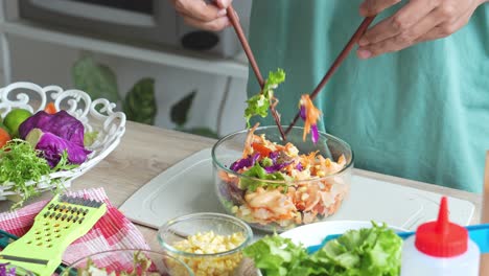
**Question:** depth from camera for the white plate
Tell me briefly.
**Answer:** The white plate sits about 1.57 m away.

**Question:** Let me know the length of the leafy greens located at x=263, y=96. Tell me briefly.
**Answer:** 0.09 m or so.

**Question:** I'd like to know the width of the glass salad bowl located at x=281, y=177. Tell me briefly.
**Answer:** Around 0.19 m, I'd say.

